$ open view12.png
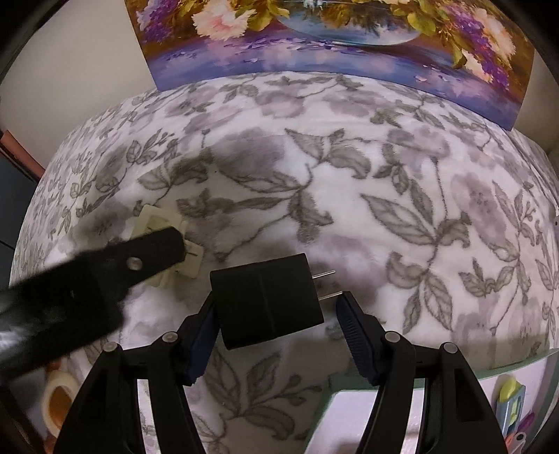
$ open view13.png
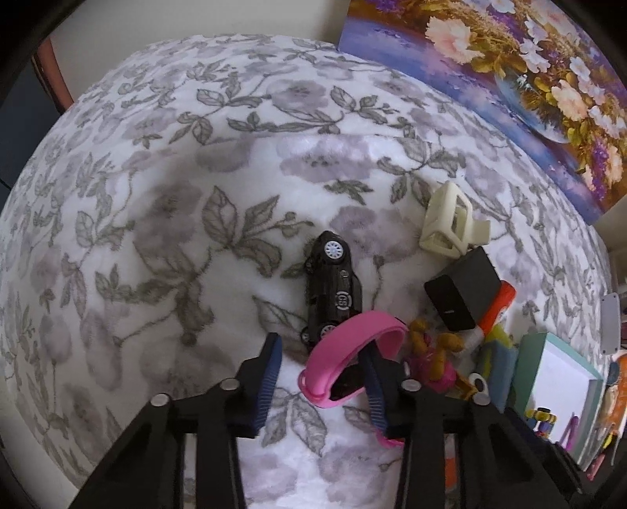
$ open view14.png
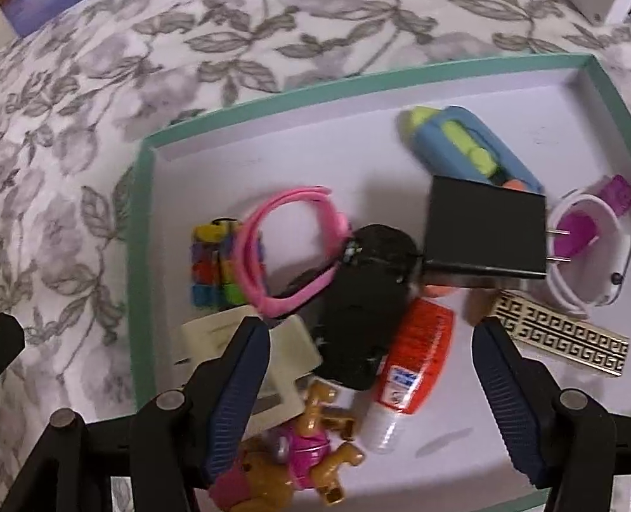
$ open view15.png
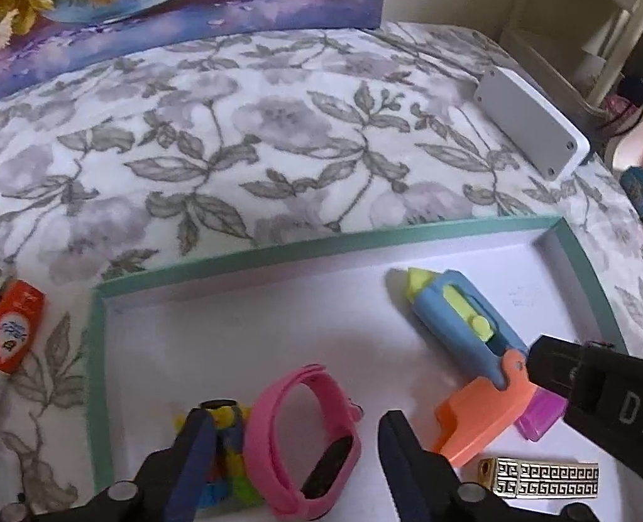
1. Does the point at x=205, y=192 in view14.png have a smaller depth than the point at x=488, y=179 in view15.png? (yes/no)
yes
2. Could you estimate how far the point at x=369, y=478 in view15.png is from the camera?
15.7 cm
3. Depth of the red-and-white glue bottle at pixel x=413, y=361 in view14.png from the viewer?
15.9 cm
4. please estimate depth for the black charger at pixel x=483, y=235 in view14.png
13.8 cm
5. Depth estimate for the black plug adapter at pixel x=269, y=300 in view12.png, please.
10.3 cm
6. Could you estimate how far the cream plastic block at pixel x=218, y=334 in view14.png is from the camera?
15.0 cm
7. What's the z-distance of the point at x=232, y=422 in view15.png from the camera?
13.2 cm
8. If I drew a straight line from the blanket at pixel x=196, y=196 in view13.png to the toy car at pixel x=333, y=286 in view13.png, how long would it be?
12.2 cm
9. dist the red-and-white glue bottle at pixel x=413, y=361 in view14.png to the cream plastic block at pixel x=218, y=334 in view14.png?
8.2 cm
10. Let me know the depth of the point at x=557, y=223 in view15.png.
22.9 cm
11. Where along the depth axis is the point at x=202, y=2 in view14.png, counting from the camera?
28.5 cm
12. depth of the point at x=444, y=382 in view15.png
18.6 cm
